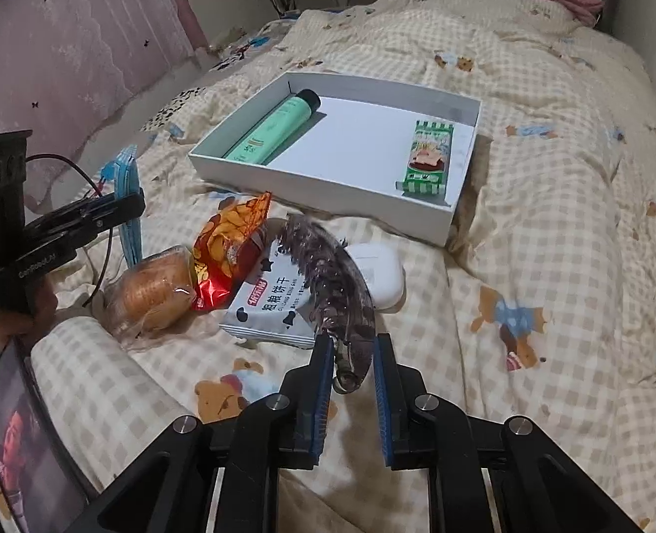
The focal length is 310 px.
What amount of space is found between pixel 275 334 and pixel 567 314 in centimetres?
16.9

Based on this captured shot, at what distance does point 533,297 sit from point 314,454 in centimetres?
16.6

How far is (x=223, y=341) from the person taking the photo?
7.04 inches

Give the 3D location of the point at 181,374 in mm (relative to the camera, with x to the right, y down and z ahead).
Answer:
(-87, 63, 157)

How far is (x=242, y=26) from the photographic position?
1.555 meters

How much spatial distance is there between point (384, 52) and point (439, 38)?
0.103 metres

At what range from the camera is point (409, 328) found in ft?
0.567

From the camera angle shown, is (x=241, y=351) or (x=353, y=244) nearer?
(x=241, y=351)

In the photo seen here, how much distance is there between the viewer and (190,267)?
0.673ft

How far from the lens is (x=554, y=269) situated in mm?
160

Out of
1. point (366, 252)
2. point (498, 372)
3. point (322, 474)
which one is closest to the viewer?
point (322, 474)

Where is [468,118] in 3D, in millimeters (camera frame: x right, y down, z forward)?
(159, -172, 296)

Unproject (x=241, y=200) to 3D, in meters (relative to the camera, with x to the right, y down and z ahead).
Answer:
(-0.082, -0.062, 0.277)

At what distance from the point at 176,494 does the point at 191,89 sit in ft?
4.645

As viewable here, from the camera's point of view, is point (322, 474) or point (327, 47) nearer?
point (322, 474)

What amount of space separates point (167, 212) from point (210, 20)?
1871 millimetres

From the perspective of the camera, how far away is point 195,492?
0.052m

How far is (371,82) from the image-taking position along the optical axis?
0.323 meters

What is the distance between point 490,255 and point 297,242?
14.7 centimetres

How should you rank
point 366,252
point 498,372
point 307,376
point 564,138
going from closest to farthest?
1. point 307,376
2. point 498,372
3. point 366,252
4. point 564,138

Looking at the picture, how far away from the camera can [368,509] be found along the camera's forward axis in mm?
114

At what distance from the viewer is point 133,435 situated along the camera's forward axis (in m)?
0.101

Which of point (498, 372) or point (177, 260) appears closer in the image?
point (498, 372)
